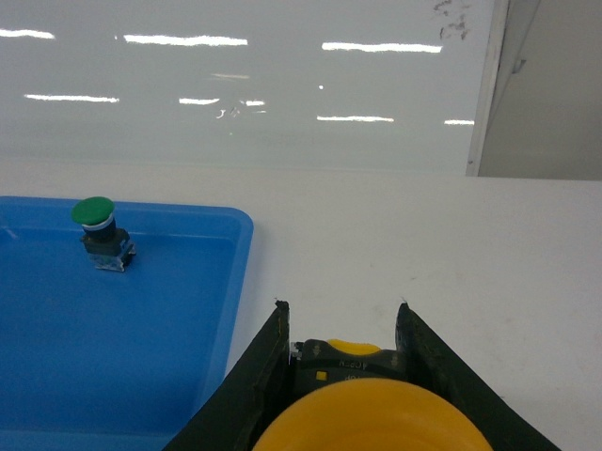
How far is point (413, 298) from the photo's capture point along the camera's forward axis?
39.9 cm

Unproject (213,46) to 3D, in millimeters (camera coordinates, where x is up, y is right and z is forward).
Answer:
(260, -131, 516)

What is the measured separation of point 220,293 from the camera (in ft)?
1.266

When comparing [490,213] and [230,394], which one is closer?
[230,394]

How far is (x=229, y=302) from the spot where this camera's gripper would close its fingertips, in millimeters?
259

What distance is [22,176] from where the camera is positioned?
1.734 ft

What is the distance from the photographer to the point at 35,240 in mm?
431

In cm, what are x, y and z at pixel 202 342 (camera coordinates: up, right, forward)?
(-9.9, -9.7, 34.4)

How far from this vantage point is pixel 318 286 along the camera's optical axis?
40.3 cm

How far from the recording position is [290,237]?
45.5cm

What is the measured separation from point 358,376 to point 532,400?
0.321 m

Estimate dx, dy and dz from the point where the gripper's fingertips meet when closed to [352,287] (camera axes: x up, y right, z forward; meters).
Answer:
(-0.034, 0.038, 0.303)

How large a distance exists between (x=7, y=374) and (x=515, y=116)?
0.703 metres

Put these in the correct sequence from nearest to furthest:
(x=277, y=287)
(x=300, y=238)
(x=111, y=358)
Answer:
1. (x=111, y=358)
2. (x=277, y=287)
3. (x=300, y=238)

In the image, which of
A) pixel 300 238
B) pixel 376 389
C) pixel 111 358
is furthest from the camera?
pixel 300 238

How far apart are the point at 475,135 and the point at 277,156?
304 millimetres

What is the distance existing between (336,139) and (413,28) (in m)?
0.184

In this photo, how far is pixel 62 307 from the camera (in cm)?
36.7

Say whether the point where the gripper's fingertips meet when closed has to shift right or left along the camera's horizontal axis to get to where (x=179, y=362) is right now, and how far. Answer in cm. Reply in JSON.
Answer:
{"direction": "left", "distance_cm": 12.2}

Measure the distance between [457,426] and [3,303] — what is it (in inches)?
17.66

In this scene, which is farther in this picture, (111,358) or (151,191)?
(151,191)

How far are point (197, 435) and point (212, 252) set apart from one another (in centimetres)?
37.8

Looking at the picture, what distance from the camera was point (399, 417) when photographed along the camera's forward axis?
0.061m

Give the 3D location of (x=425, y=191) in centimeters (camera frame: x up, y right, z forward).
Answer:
(6.3, 16.8, 54.3)

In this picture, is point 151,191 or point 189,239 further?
point 151,191

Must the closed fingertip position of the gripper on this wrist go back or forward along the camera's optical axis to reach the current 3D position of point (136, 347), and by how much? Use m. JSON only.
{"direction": "forward", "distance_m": 0.238}

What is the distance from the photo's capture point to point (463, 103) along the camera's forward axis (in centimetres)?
56.0
